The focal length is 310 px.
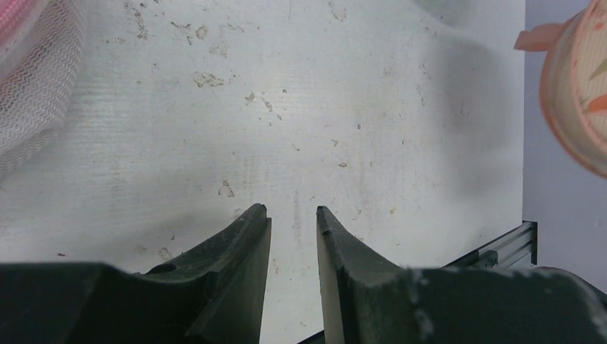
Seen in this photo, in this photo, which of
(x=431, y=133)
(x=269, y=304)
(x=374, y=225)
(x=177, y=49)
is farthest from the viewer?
(x=431, y=133)

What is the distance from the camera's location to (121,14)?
0.603ft

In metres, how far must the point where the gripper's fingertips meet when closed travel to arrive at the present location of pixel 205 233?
0.10

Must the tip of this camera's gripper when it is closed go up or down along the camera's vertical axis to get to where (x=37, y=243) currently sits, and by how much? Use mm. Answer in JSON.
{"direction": "down", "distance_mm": 19}

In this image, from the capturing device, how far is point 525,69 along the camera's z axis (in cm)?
60.0

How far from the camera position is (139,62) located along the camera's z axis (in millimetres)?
191

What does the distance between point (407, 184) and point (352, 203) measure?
97 millimetres

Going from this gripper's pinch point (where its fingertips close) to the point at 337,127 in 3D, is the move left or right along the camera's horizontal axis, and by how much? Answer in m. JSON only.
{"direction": "right", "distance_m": 0.039}

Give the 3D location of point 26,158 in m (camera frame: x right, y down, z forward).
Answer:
(-0.144, -0.009, 0.161)

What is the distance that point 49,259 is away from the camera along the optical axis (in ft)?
0.55

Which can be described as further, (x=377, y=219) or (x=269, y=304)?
(x=377, y=219)

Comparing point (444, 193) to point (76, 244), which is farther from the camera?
point (444, 193)

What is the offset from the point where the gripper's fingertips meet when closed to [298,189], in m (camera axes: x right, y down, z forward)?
(0.002, -0.005, 0.121)

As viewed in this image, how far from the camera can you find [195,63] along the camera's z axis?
212 mm

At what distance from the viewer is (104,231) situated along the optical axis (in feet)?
0.60

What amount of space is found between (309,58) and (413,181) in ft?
0.66

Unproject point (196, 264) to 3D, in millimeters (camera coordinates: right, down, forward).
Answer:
(-26, 22, 77)

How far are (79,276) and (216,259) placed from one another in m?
0.05

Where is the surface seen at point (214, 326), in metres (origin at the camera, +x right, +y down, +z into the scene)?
(-0.018, 0.031, 0.064)

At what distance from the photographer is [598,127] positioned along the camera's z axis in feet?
0.93

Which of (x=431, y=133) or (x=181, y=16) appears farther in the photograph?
(x=431, y=133)

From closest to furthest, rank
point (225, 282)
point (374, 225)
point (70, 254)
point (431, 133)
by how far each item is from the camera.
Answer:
point (225, 282), point (70, 254), point (374, 225), point (431, 133)

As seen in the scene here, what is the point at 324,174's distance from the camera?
28.9cm

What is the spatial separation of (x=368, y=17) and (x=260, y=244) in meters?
0.29

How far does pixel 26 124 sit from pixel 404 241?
0.36 meters

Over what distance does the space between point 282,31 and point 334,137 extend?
4.06 inches

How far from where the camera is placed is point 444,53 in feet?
1.35
